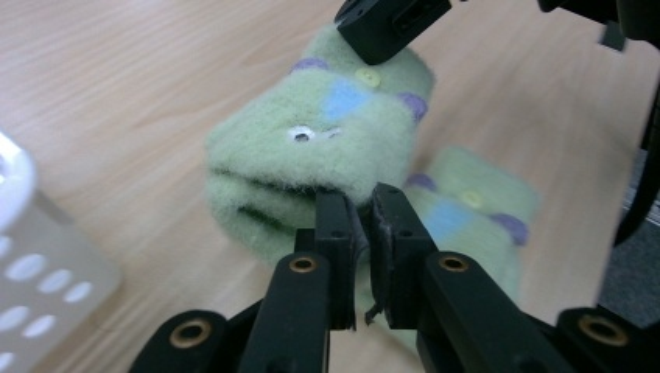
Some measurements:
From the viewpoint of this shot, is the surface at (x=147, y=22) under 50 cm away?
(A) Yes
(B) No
(A)
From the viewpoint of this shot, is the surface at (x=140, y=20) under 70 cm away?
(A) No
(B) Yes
(B)
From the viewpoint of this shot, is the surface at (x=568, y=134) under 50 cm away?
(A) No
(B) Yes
(B)
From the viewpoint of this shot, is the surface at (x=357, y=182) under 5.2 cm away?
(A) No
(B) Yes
(A)
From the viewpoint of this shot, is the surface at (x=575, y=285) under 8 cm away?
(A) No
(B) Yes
(A)
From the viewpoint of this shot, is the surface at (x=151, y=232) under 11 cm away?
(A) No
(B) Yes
(A)
